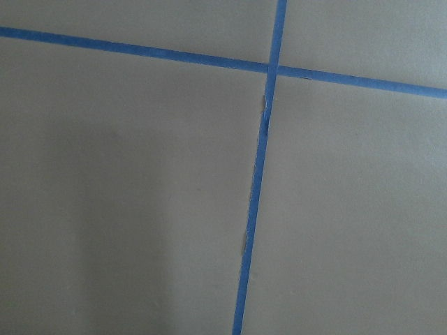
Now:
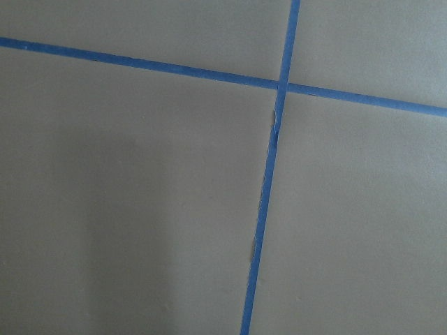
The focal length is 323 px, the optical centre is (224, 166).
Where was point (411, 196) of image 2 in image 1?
[410, 183]
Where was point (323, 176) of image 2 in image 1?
[317, 164]
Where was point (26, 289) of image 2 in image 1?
[8, 288]
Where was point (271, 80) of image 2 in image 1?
[260, 63]
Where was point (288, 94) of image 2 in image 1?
[278, 78]
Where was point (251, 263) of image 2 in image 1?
[242, 256]
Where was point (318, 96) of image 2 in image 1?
[310, 79]
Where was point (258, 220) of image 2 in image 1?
[249, 211]
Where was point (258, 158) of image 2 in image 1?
[248, 147]
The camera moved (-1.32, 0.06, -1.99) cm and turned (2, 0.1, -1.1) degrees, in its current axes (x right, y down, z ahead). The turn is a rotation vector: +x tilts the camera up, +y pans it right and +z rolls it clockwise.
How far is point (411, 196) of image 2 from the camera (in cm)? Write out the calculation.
Match in image 1: (410, 183)
Lens distortion: small
Corrected for the turn = (410, 183) rotated by (-2, -0.1, 1.1) degrees = (409, 198)
Disparity in x = 409 − 411 = -2 px, too small to triangulate
Estimated depth ≈ 38.6 cm
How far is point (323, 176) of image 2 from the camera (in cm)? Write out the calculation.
Match in image 1: (317, 164)
Lens distortion: small
Corrected for the turn = (317, 164) rotated by (-2, -0.1, 1.1) degrees = (316, 177)
Disparity in x = 316 − 323 = -7 px, too small to triangulate
Estimated depth ≈ 37.8 cm
